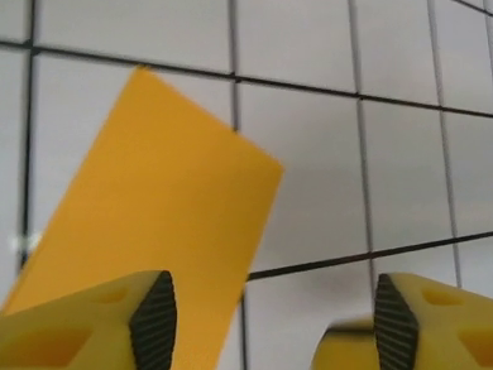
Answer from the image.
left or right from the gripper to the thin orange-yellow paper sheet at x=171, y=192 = left
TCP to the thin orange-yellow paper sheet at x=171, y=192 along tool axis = 12 centimetres
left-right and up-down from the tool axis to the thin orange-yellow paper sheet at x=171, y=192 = left by 5 centimetres and down by 6 centimetres
